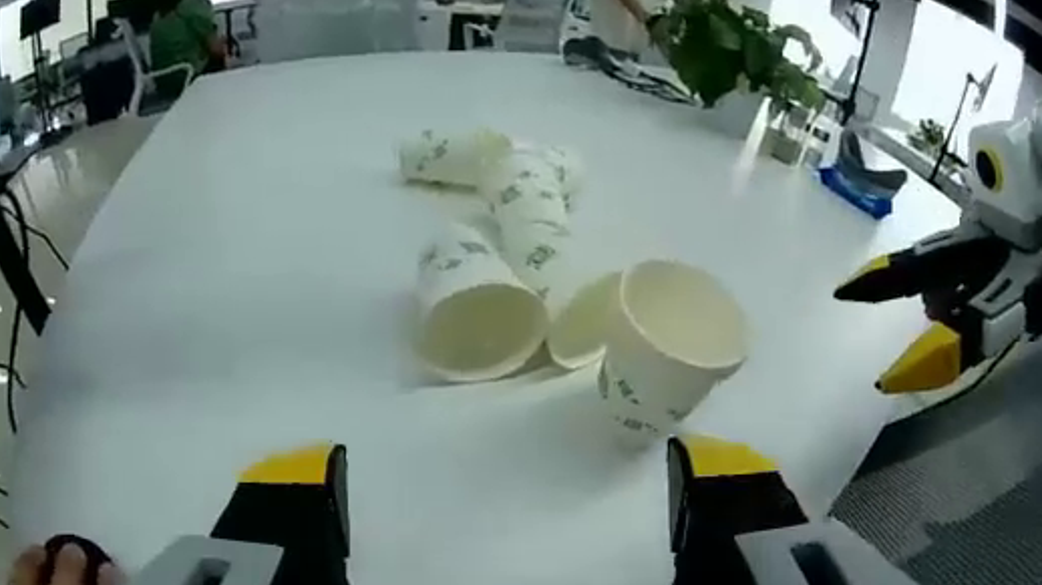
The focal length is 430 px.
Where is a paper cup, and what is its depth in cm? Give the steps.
Location: (481, 318)
Endpoints: (419, 355), (512, 271)
Size in the image = sqrt((512 - 419)^2 + (355 - 271)^2) = 125 px
True size: about 7.0 cm
Depth = focal length * true size / size in the image = 430 * 7.0 / 125 = 24.1 cm
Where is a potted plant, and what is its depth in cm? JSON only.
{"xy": [723, 49], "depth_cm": 66.9}
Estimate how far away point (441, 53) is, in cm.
105.9
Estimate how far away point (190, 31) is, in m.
1.481
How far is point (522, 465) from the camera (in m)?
0.208
